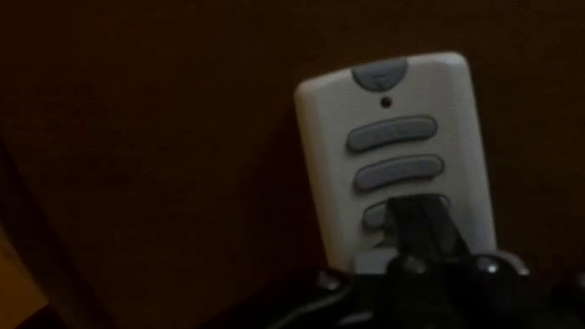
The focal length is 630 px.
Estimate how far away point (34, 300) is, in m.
1.006
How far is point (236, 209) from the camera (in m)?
0.203
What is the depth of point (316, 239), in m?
0.204
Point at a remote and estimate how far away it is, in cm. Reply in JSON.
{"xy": [384, 112], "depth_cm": 17.6}
